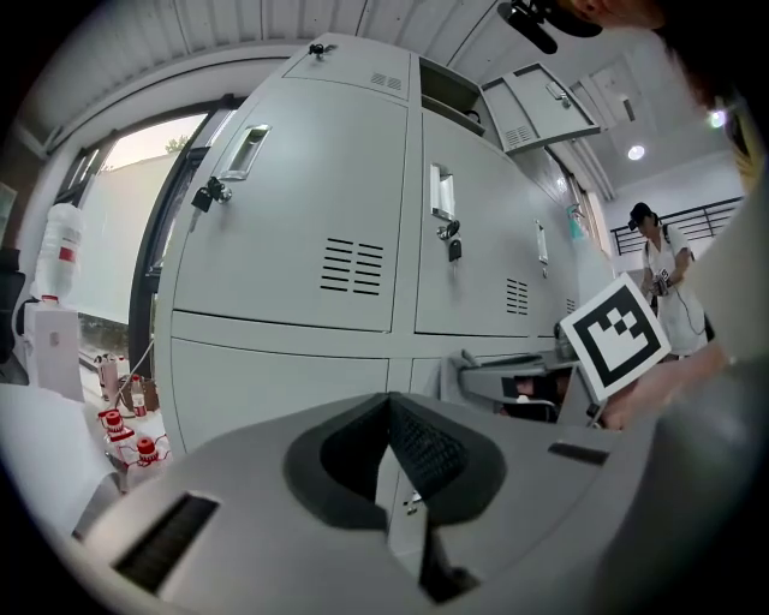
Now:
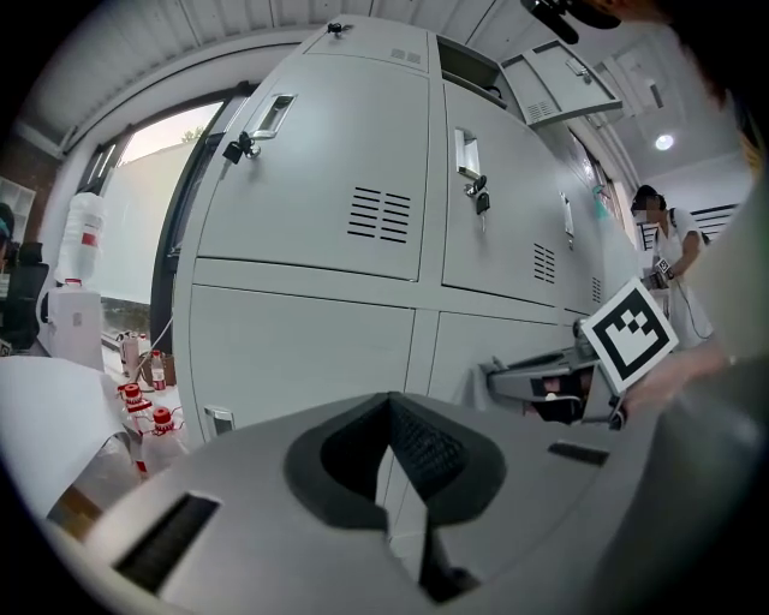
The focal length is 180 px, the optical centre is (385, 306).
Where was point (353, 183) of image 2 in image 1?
[326, 233]
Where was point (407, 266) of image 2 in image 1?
[380, 317]
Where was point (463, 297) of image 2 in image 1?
[435, 342]
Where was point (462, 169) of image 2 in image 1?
[435, 211]
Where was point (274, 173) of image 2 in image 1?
[245, 221]
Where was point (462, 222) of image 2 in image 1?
[434, 267]
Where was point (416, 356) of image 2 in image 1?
hidden
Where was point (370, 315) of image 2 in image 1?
[345, 368]
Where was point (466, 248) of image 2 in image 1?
[439, 293]
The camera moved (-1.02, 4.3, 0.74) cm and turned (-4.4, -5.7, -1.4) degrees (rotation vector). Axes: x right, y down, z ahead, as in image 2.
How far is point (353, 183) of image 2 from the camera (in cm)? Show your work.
In image 1: (326, 233)
Lens distortion: too large to triangulate
Estimated depth ≈ 18.5 cm
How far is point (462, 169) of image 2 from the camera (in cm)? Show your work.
In image 1: (435, 211)
Lens distortion: too large to triangulate
Estimated depth ≈ 21.2 cm
